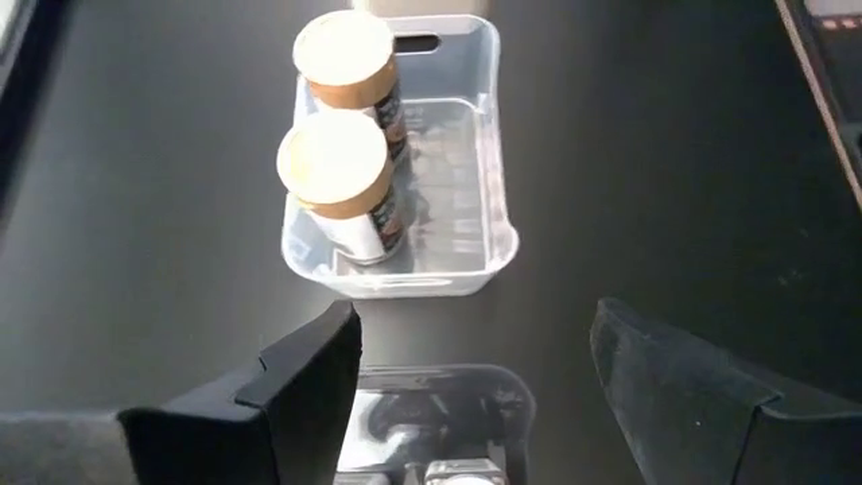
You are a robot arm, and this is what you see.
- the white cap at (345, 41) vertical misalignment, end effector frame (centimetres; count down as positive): -8.3
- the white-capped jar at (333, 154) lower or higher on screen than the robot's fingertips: higher
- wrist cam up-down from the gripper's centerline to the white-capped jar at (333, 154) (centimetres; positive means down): -2.2
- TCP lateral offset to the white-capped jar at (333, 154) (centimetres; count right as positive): -6.6
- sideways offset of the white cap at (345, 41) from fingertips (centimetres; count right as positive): -6.6
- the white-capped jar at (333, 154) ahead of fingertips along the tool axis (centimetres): 14.3
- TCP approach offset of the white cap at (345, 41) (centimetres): 20.0
